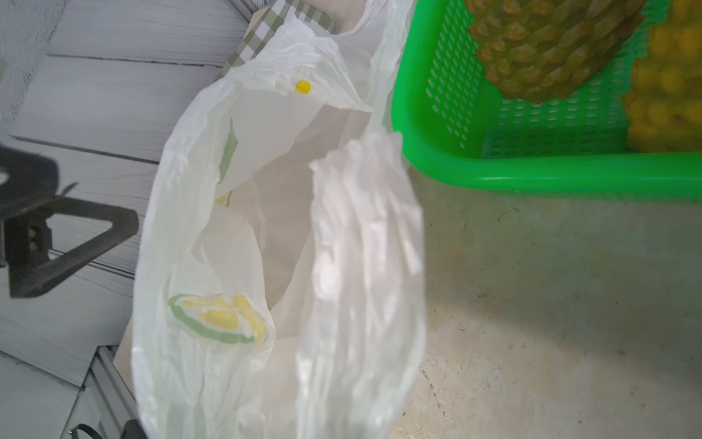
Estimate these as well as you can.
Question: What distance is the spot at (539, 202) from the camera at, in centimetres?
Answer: 21.2 cm

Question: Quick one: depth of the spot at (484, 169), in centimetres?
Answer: 14.5 cm

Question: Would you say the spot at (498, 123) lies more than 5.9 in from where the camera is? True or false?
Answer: True

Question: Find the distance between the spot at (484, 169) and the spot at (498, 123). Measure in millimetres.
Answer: 124 mm

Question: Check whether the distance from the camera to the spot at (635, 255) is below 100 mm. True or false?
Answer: False

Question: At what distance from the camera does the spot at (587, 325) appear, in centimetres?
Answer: 17.8 cm

